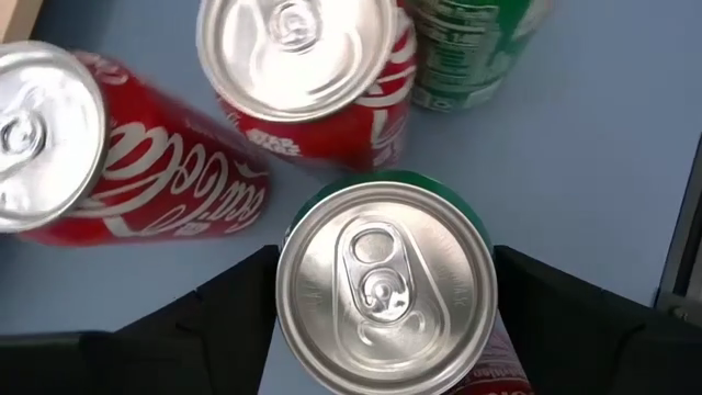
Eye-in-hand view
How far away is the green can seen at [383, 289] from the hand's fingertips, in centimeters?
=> 1.9
